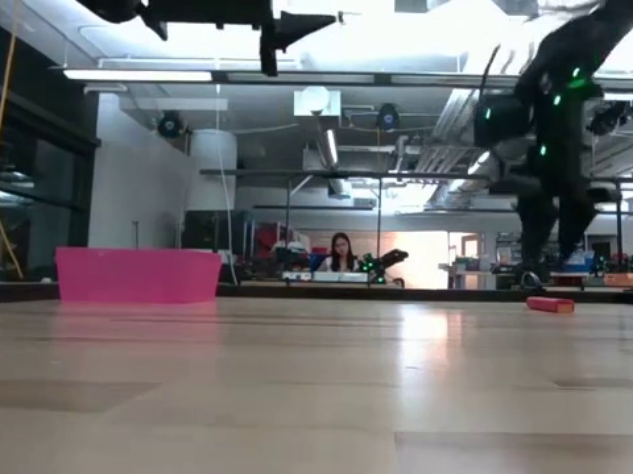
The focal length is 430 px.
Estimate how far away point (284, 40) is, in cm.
53.1
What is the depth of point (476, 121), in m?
0.57
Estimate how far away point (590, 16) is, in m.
0.50
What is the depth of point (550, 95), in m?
0.52
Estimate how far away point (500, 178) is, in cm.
49.8
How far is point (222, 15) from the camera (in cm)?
49.5
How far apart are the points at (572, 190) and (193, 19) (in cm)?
50.3
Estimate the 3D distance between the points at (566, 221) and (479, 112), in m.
0.18
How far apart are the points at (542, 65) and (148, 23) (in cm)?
46.0
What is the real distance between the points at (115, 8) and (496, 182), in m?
0.47
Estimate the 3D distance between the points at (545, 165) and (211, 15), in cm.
43.0
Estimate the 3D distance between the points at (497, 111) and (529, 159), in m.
0.07
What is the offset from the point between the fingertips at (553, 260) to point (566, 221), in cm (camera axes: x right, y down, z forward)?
2.1, -4.8, 1.0
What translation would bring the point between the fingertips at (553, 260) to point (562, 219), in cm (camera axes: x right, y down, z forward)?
1.9, -5.2, 1.6
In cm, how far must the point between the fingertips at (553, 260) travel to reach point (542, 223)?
5.9
